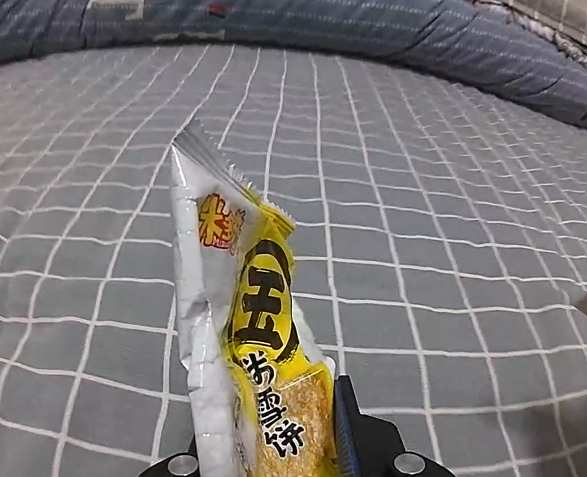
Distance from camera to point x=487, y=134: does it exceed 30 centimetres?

yes

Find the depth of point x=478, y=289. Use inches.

roughly 10.7 inches

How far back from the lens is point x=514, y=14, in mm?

roughly 702 millimetres

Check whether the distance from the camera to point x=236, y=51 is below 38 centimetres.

no

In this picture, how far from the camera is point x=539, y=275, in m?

roughly 0.293 metres

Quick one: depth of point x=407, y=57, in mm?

roughly 718 millimetres

